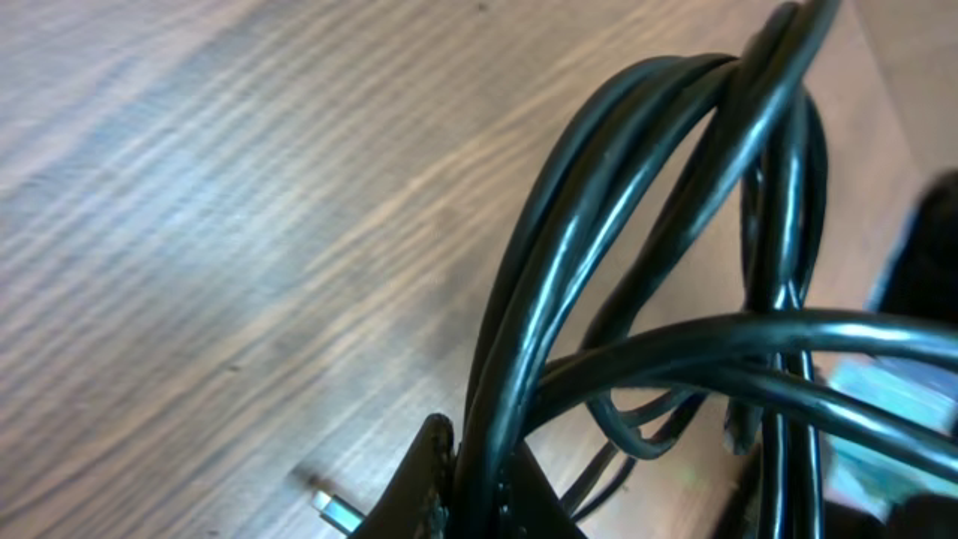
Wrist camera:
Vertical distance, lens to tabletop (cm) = 25.7
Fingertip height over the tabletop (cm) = 17.2
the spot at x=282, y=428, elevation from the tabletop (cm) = 0.0
